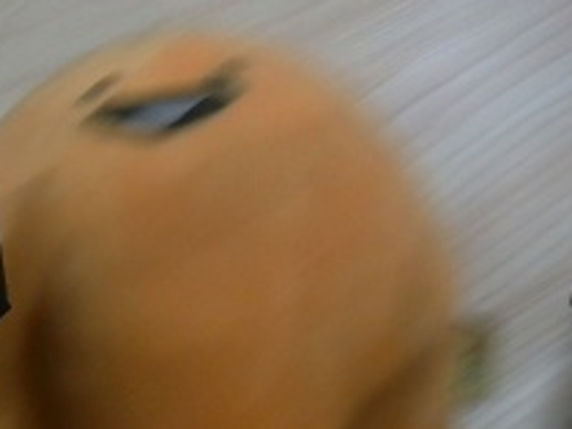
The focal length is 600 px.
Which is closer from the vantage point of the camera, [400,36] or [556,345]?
[556,345]

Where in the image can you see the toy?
(228, 310)

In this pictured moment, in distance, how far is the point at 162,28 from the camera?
23.4 cm

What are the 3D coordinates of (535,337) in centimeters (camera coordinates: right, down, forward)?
(7.3, 3.6, 18.5)

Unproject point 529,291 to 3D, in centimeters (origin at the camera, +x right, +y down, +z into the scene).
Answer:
(7.3, 2.3, 19.0)

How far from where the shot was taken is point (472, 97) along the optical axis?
0.215 meters

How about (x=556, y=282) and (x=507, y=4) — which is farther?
(x=507, y=4)

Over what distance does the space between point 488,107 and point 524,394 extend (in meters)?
0.095

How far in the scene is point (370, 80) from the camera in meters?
0.220

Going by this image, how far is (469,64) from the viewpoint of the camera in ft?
0.721

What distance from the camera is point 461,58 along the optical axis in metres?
0.221

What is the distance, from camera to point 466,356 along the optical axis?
184 mm

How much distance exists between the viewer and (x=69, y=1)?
0.243 m

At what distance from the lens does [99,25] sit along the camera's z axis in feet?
0.776

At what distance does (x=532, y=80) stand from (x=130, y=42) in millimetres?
153

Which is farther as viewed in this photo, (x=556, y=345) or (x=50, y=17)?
(x=50, y=17)

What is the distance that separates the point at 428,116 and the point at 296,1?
0.072 metres
